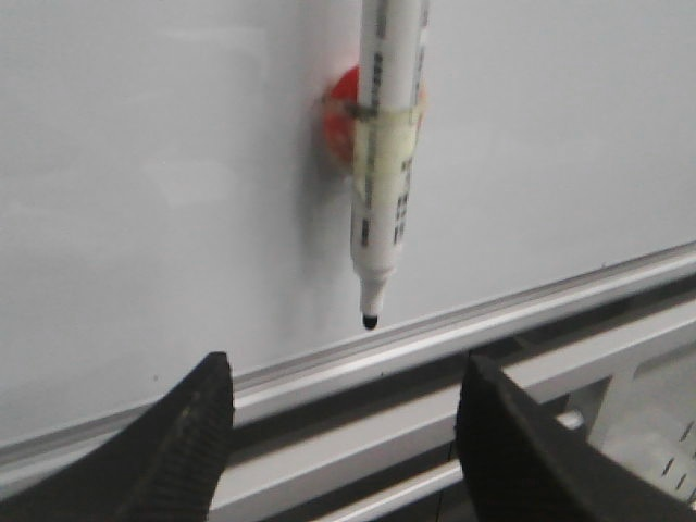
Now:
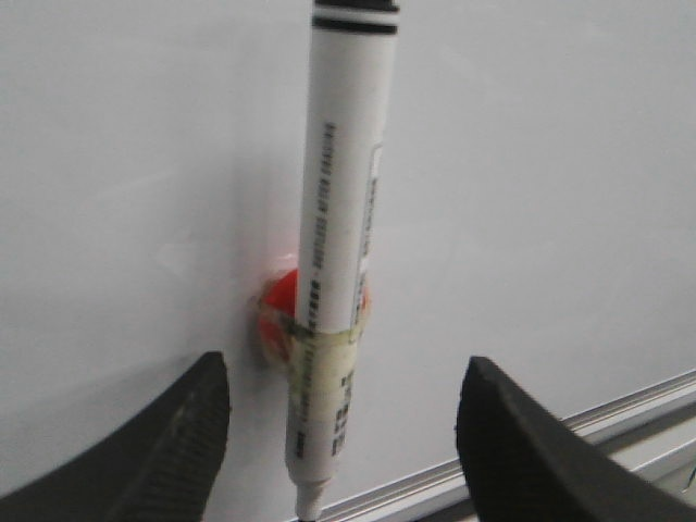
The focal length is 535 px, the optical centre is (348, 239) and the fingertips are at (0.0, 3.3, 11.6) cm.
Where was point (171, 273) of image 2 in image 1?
[242, 56]
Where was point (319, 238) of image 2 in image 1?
[381, 5]
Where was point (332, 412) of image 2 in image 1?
[394, 196]
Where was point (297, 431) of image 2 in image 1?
[362, 218]
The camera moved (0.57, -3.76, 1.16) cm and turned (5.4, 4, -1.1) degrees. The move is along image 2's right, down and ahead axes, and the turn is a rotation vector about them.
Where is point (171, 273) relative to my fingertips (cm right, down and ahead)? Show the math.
Match in image 1: (242, 56)
Lens distortion: small
With the camera's turn undone = (242, 56) rotated by (-5.4, -4, 1.1) degrees = (209, 106)
Shift in y = 106 - 273 = -167 px
Pixels from centre = 106 - 239 = -133 px
Depth = (focal length · move down - pixels from centre · move ahead) / shift = (535 · (-3.76) - (-133) · 1.16) / (-167) = (-2011.6 - (-154.28)) / (-167) = -1857.32 / (-167) = 11.1 cm
Right of the camera = (x - centre x) · depth / focal length = (171 - 348) · 11.1 / 535 = -3.7 cm
Down from the camera = (y - centre y) · depth / focal length = (273 - 239) · 11.1 / 535 = 0.7 cm
Offset = (right, down, depth) - fingertips = (-3.7, 0.7, 11.1) - (0.0, 3.3, 11.6) = (-3.7, -2.6, -0.5) cm
If I closed now, would that point be between the fingertips? no
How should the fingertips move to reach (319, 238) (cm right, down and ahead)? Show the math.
Match in image 1: (381, 5)
Lens distortion: small
With the camera's turn undone = (381, 5) rotated by (-5.4, -4, 1.1) degrees = (347, 64)
Shift in y = 64 - 238 = -174 px
Pixels from centre = 64 - 239 = -175 px
Depth = (focal length · move down - pixels from centre · move ahead) / shift = (535 · (-3.76) - (-175) · 1.16) / (-174) = (-2011.6 - (-203)) / (-174) = -1808.6 / (-174) = 10.4 cm
Right of the camera = (x - centre x) · depth / focal length = (319 - 348) · 10.4 / 535 = -0.6 cm
Down from the camera = (y - centre y) · depth / focal length = (238 - 239) · 10.4 / 535 = 0.0 cm
Offset = (right, down, depth) - fingertips = (-0.6, 0.0, 10.4) - (0.0, 3.3, 11.6) = (-0.6, -3.3, -1.2) cm
If I closed now, would that point be between the fingertips? no
